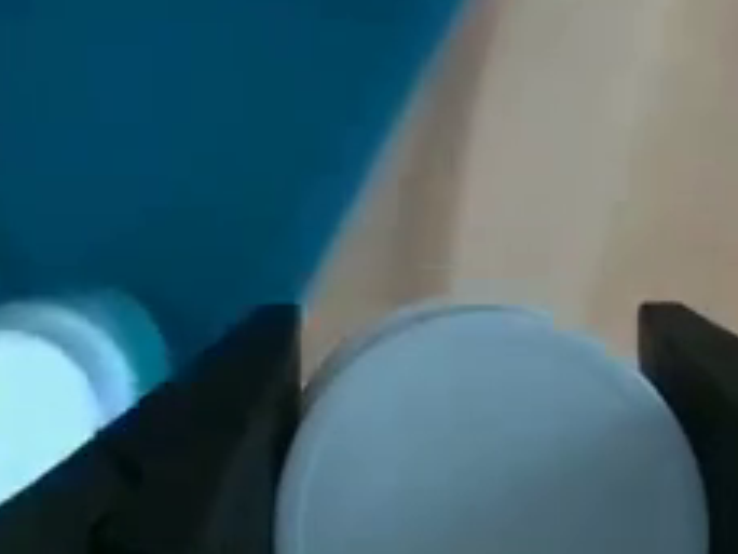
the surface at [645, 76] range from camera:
27.9 centimetres.
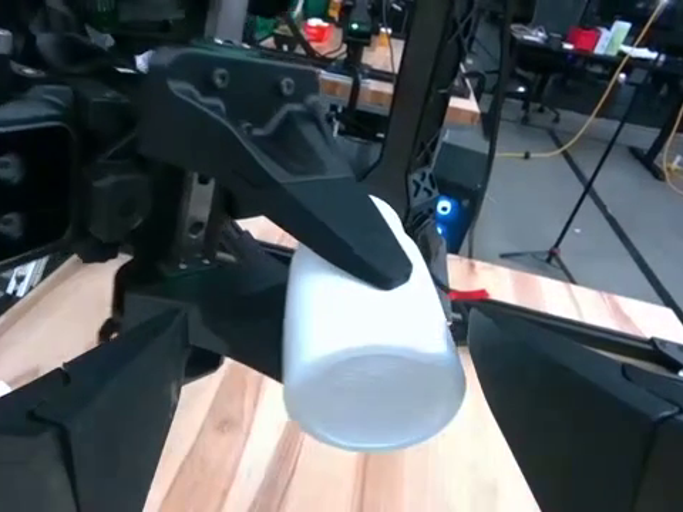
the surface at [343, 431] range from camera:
10.2 centimetres.
